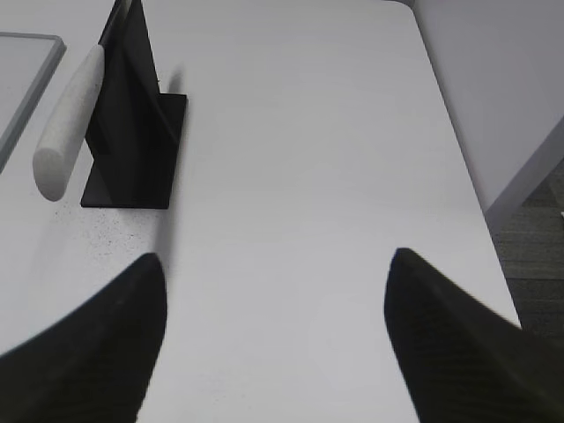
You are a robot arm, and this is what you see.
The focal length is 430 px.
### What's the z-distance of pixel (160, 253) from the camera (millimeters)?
377 mm

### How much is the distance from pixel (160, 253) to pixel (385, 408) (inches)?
8.6 in

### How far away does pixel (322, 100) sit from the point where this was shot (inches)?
19.9 in

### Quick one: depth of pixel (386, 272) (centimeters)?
38.0 cm

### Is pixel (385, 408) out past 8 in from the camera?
yes

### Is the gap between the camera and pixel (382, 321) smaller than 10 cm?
no

